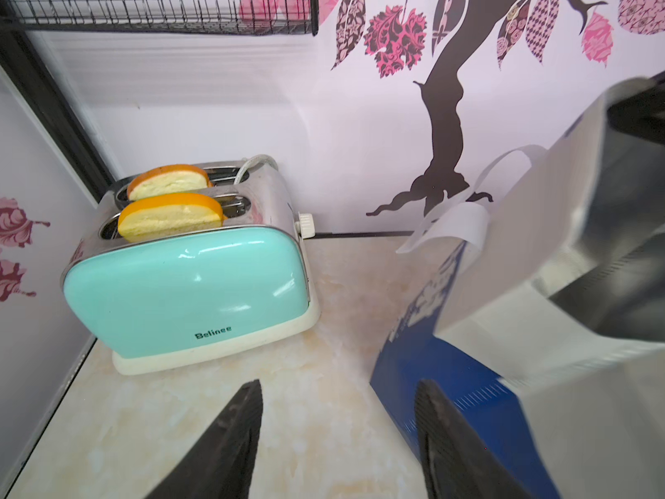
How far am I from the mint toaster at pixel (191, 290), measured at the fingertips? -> 255 millimetres from the fingertips.
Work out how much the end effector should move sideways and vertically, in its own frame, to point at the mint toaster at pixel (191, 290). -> Move 153 millimetres left and 91 millimetres down.
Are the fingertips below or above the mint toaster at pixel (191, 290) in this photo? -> The fingertips appear below the mint toaster at pixel (191, 290) in the photo.
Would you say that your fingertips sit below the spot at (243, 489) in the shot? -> No.
